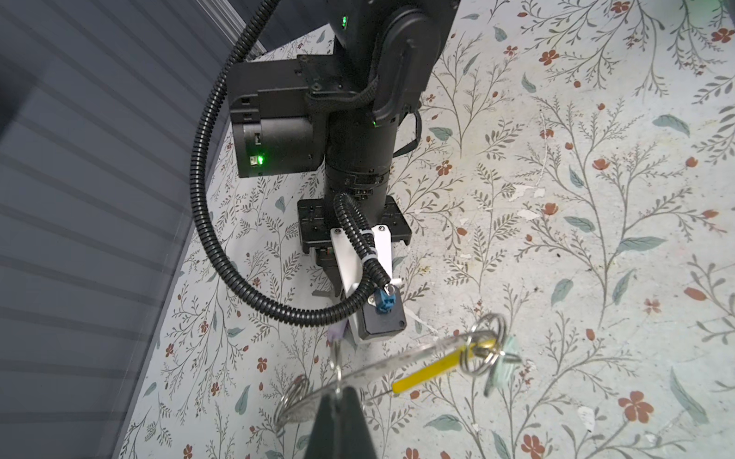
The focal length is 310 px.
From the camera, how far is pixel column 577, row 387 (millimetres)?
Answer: The depth is 254 mm.
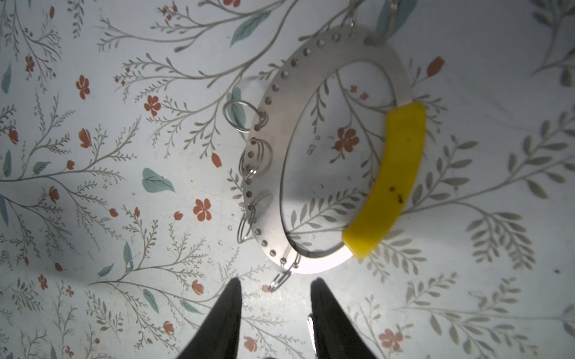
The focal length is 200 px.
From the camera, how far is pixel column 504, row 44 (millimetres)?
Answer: The depth is 89 mm.
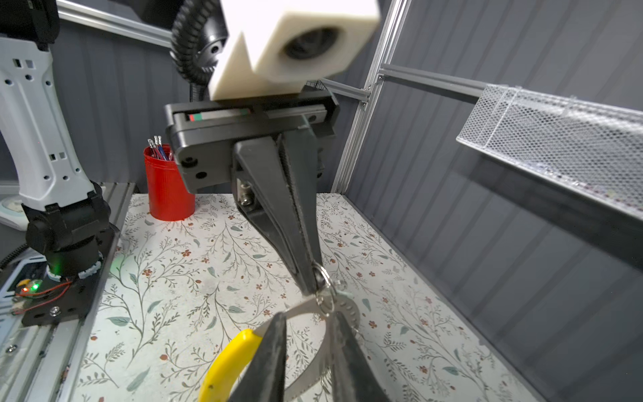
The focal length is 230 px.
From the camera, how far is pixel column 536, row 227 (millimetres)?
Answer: The depth is 457 mm.
